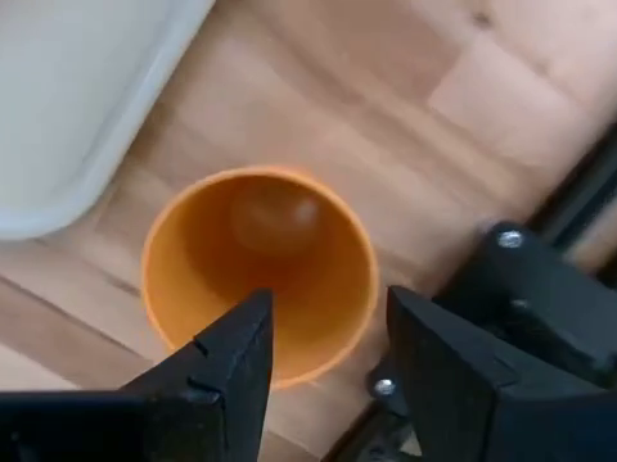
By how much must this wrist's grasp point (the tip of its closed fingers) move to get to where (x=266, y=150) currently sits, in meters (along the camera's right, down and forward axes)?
(-0.030, -0.063, 0.119)

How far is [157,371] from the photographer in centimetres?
6.1

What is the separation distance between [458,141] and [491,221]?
1.98 inches

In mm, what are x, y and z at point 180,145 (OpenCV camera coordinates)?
(-70, -47, 226)

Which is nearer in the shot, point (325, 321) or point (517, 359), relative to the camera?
point (517, 359)

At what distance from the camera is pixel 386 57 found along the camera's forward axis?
0.711 feet

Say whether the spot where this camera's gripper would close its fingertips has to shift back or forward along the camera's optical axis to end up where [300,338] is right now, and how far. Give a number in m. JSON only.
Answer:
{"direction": "forward", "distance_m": 0.064}

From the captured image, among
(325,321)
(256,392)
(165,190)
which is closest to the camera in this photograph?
(256,392)

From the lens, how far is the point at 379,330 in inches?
10.18

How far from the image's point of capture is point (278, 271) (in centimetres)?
23.9

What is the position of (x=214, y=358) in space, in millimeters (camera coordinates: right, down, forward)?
(-15, 20, 66)

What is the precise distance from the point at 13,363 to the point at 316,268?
0.685 feet

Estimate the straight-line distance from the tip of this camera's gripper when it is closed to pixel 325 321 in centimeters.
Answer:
6.7

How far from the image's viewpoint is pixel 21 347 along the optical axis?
0.26 meters

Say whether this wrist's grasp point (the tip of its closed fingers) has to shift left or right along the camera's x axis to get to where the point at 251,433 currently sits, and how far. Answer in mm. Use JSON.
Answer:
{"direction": "left", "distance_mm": 18}

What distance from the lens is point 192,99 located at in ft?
0.72

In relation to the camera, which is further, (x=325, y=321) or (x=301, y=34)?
(x=301, y=34)

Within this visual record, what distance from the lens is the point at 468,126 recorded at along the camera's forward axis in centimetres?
22.7

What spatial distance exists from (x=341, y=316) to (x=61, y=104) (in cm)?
18.4

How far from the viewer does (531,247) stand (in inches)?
8.66

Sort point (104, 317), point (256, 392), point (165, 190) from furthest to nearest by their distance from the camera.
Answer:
point (104, 317)
point (165, 190)
point (256, 392)

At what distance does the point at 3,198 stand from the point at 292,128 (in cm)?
16.4

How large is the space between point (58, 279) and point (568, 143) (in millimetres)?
303

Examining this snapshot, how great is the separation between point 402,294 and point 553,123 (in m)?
0.18

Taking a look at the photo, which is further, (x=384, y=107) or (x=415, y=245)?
(x=415, y=245)

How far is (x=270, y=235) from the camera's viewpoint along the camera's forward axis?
23.9 cm

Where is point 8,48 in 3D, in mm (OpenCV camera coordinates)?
(-155, -95, 209)
